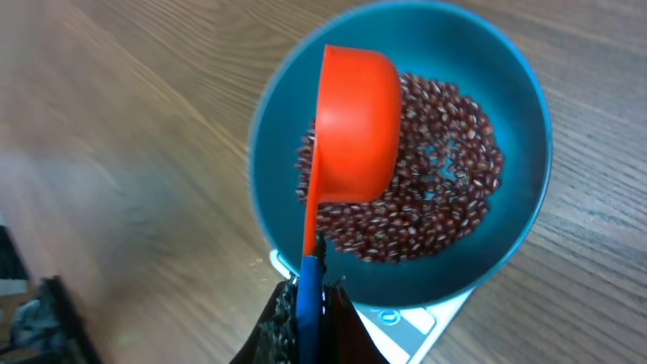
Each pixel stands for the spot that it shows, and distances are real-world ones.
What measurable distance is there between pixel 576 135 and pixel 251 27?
32.7 centimetres

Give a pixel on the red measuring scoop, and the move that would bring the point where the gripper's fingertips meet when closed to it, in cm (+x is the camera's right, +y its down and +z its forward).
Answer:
(354,121), offset (1.2, -5.5, 1.8)

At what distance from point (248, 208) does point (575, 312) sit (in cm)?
28.3

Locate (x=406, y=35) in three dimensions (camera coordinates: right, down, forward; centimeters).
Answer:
(5.2, -8.8, 19.8)

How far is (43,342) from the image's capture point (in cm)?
43.9

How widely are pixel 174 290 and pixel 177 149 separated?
0.566 feet

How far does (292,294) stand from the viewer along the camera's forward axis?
0.082 metres

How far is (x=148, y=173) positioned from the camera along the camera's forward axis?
43.5cm

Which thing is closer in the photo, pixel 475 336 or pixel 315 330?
pixel 315 330

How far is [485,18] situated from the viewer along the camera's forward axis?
0.831 ft

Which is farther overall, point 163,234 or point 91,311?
point 91,311

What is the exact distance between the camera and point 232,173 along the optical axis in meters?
0.363

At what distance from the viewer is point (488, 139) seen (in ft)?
0.652

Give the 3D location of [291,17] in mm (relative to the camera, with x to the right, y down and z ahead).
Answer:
(-31, -171, 344)

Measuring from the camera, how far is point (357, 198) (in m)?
0.128

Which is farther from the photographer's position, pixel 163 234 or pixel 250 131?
pixel 163 234

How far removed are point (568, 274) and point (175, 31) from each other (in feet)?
1.626

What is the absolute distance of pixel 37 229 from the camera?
0.571 m

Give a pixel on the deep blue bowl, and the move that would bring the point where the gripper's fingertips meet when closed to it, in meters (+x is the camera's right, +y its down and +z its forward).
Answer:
[526, 152], offset (0.105, -0.049, 0.072)
